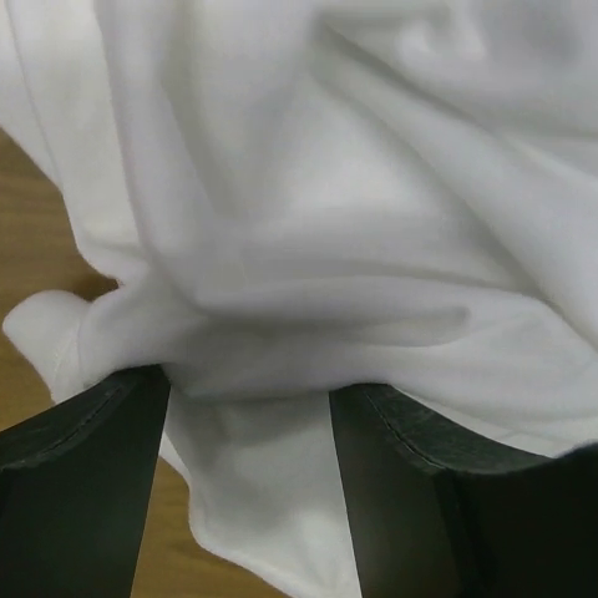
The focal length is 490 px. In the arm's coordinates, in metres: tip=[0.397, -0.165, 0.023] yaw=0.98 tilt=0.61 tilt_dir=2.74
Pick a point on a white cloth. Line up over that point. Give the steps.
White cloth: at (328, 193)
Going straight down, the gripper lands at: (247, 359)
Error right in the image ≈ 0.023 m
Error up in the image ≈ 0.049 m
Image right, in the arm's axes = (cos(yaw), sin(yaw)) = (cos(0.98), sin(0.98)) = (0.557, 0.830)
Image up, in the arm's axes = (-sin(yaw), cos(yaw)) = (-0.830, 0.557)
Move = error right * image right + error up * image up = 0.023 * (0.557, 0.830) + 0.049 * (-0.830, 0.557) = (-0.028, 0.046) m
New position = tip + move = (0.397, -0.165) + (-0.028, 0.046) = (0.369, -0.119) m
Length of the move = sqrt((-0.028)^2 + 0.046^2) = 0.054 m
Lined up to begin with (within 0.02 m)? 0.054 >= 0.02, so no
